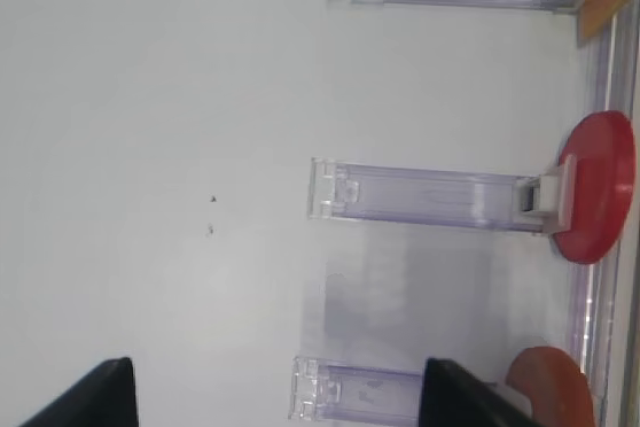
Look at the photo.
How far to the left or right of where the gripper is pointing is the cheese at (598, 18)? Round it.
right 0.19 meters
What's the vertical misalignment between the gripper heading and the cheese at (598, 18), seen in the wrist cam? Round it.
up 0.07 meters
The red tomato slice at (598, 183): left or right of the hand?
right
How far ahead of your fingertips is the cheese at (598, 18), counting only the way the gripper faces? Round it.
0.24 meters
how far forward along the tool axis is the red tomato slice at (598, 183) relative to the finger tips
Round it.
0.17 meters
